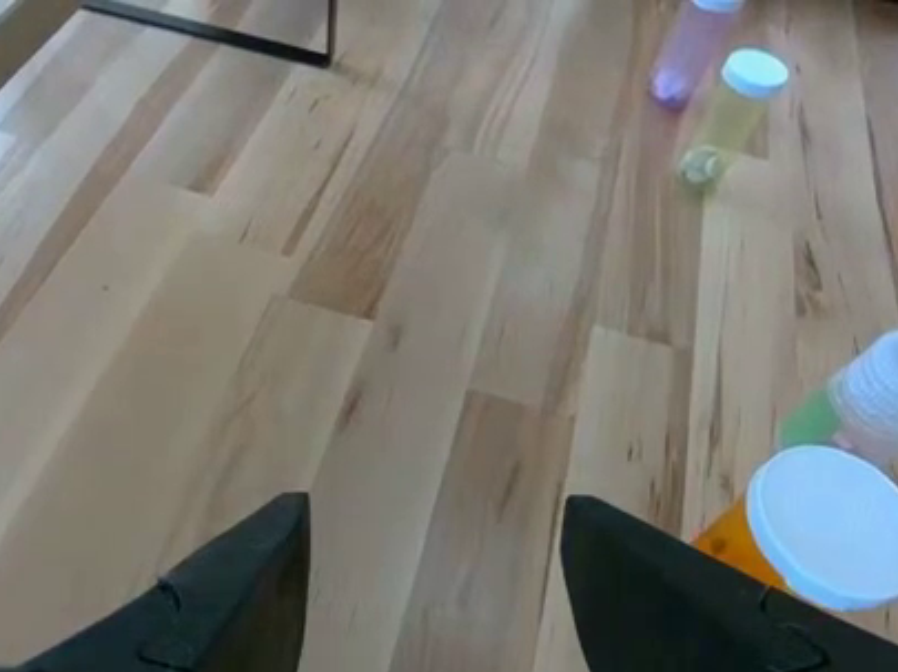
wrist camera: gripper needs up or down to point at the orange bottle at x=812, y=533?
Down.
How far ahead, along the approach direction, is the orange bottle at x=812, y=533 from the gripper fingers?
About 0.069 meters, forward only.
Which way is the orange bottle at x=812, y=533 from the fingertips, left or right, and how far?
It's 0.102 meters to the right.
